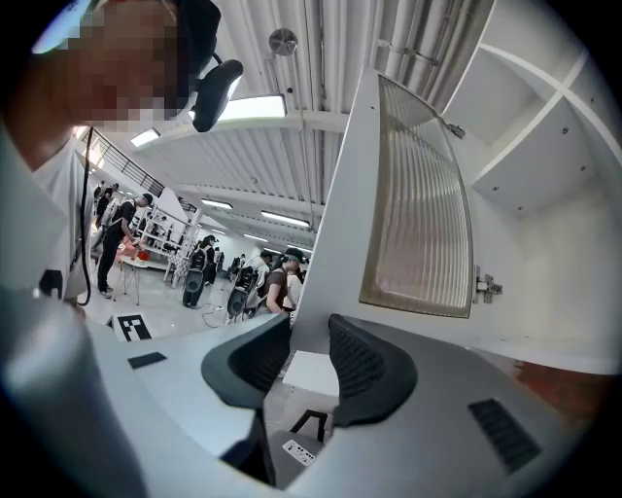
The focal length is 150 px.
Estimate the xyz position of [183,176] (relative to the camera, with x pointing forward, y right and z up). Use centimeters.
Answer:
(314.2, -358.6, 189.9)

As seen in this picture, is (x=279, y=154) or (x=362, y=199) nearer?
(x=362, y=199)

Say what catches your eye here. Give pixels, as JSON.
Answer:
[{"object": "wall cabinet", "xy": [545, 175]}, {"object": "white cabinet door", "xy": [413, 209]}]

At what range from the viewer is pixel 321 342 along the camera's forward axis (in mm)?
99

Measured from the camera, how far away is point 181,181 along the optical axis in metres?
3.421

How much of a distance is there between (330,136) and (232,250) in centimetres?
422.7

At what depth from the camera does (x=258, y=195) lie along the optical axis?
10.915ft

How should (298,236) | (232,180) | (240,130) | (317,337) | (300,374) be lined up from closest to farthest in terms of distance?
(317,337) < (300,374) < (240,130) < (232,180) < (298,236)

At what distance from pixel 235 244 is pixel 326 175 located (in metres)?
3.639

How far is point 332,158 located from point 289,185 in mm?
1148

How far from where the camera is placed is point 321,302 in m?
0.103

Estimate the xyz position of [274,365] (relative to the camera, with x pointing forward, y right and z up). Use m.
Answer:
(0.076, -0.023, -0.076)

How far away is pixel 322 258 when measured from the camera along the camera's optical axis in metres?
0.107

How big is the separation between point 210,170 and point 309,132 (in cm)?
254.2

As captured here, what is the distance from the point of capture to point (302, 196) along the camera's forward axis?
303.7cm

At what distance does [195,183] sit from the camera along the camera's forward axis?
3.398m

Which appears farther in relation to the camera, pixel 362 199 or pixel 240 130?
pixel 240 130

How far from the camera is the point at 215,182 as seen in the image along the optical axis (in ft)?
10.452
